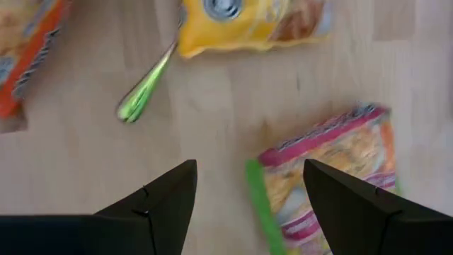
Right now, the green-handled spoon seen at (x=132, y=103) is 9.1cm from the gripper tips.
